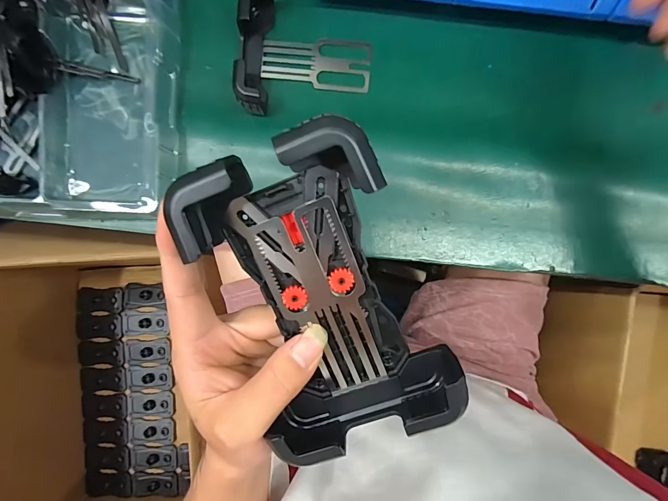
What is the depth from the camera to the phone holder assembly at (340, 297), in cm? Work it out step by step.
Opposite edges: (281, 132), (410, 435)
Real size parallel to the image plane ≈ 14.9 cm
Size in pixels = √((410 - 281)² + (435 - 132)²) = 329 px
Focal length ≈ 370 px
Distance from the camera = focal length · real size / size in pixels = 370 · 14.9 / 329 = 16.8 cm
